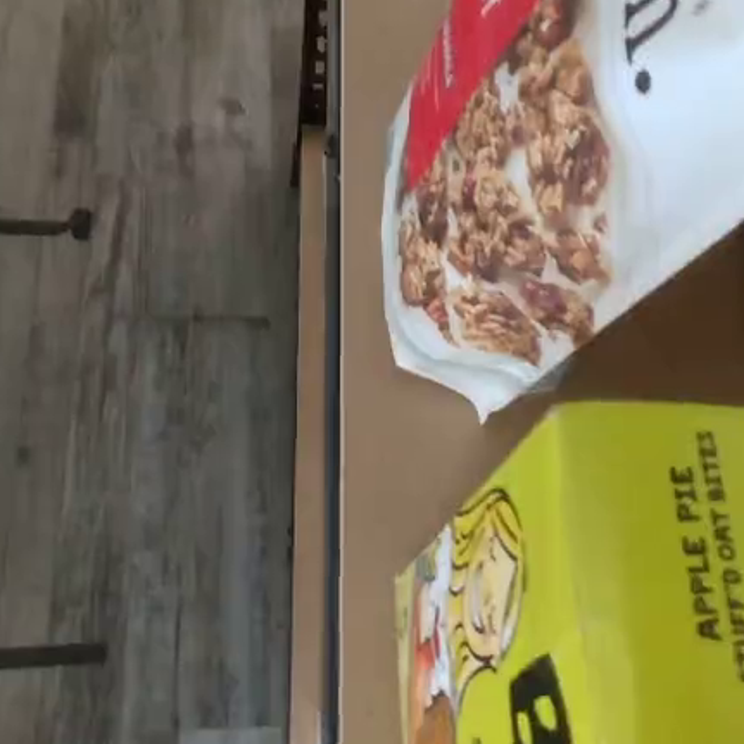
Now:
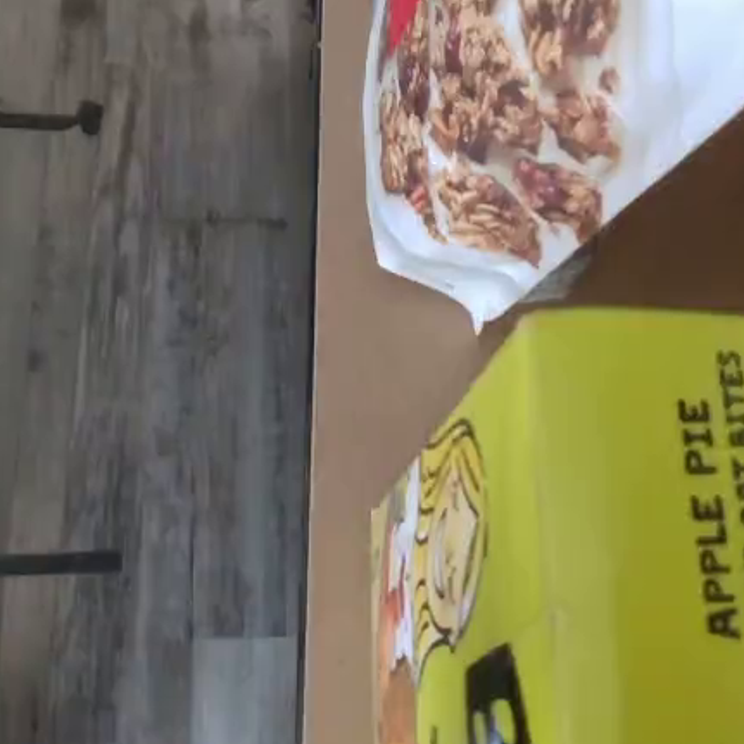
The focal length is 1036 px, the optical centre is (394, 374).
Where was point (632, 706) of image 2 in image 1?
[646, 691]
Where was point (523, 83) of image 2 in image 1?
[530, 222]
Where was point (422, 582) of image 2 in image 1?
[459, 625]
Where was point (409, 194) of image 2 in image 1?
[427, 306]
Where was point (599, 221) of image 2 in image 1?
[592, 330]
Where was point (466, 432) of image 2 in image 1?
[501, 497]
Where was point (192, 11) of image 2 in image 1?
[178, 125]
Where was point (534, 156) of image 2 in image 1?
[538, 278]
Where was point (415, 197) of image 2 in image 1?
[431, 309]
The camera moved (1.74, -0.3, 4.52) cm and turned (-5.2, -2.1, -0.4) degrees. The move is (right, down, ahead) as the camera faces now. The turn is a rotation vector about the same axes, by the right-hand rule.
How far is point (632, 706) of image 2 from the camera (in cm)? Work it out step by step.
In image 1: (646, 691)
Lens distortion: small
Corrected for the turn = (646, 691) rotated by (5.2, 2.1, 0.4) degrees = (678, 595)
Disparity in y = 595 - 706 = -111 px
Pixels from centre = 595 - 374 = 221 px
Depth = (focal length * move down - pixels from centre * move ahead) / disparity = (1036 * (-0.3) - 221 * 4.52) / (-111) = (-310.8 - 998.92) / (-111) = -1309.72 / (-111) = 11.8 cm
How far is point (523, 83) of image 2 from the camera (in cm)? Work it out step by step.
In image 1: (530, 222)
Lens distortion: small
Corrected for the turn = (530, 222) rotated by (5.2, 2.1, 0.4) degrees = (573, 124)
Disparity in x = 573 - 523 = 50 px
Pixels from centre = 573 - 394 = 179 px
Depth = (focal length * move right - pixels from centre * move ahead) / disparity = (1036 * 1.74 - 179 * 4.52) / 50 = (1802.64 - 809.08) / 50 = 993.56 / 50 = 19.9 cm
